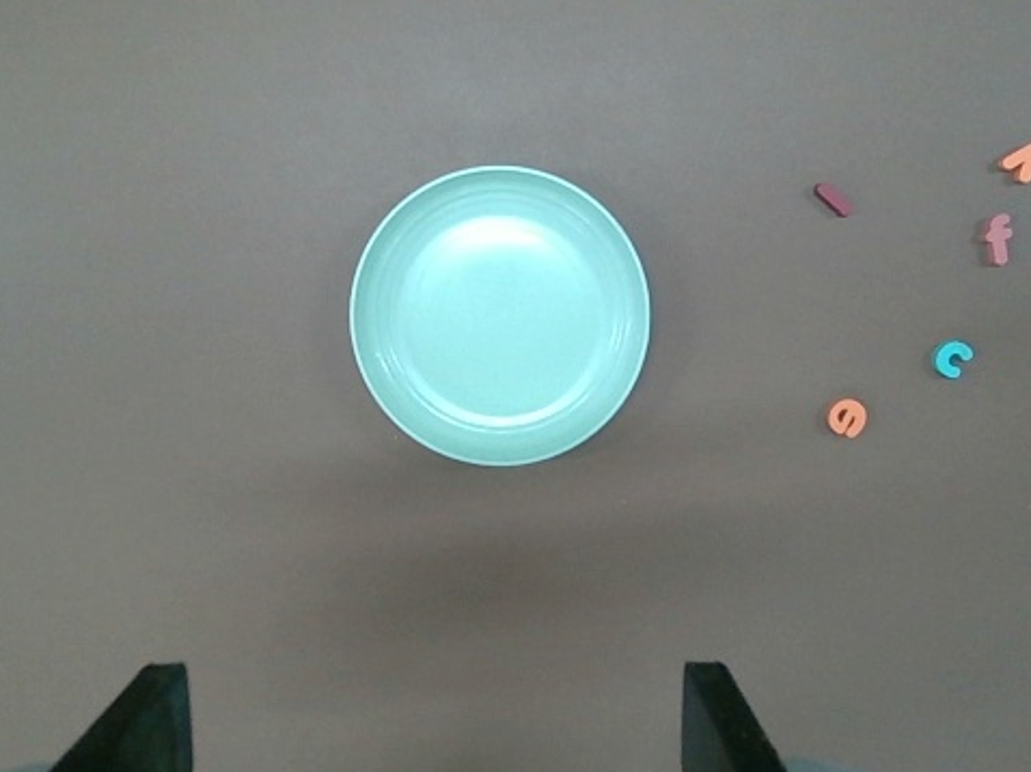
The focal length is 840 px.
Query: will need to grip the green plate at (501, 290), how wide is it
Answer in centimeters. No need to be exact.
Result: 20 cm
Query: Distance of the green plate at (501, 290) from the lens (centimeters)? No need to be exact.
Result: 57 cm
